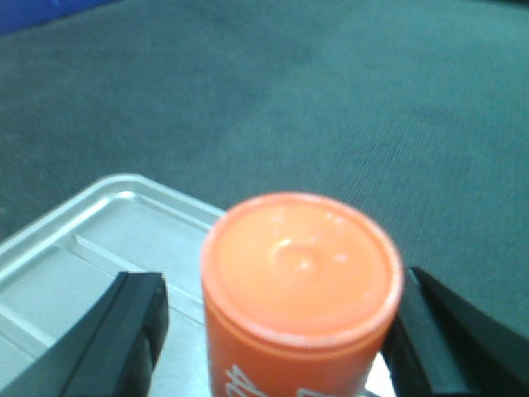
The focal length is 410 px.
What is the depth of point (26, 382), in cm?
6.7
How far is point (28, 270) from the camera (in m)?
0.181
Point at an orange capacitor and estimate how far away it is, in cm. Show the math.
Position in the image: (300, 286)
Edge pixels: (202, 294), (402, 294)
Size in the image = 402 - 202 = 200 px
Real size ~ 3.9 cm
Distance from the camera = focal length * real size / size in the image = 410 * 3.9 / 200 = 8.0 cm
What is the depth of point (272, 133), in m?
0.293
